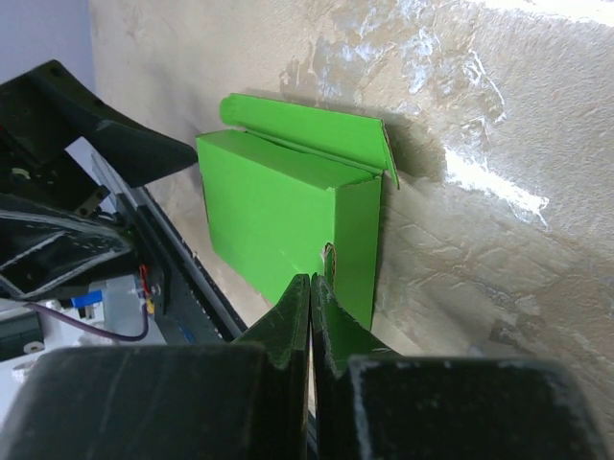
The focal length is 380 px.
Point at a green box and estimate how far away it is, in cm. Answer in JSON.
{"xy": [293, 182], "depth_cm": 15.8}
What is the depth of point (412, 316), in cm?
16.3
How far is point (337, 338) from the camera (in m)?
0.082
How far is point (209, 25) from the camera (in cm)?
26.0
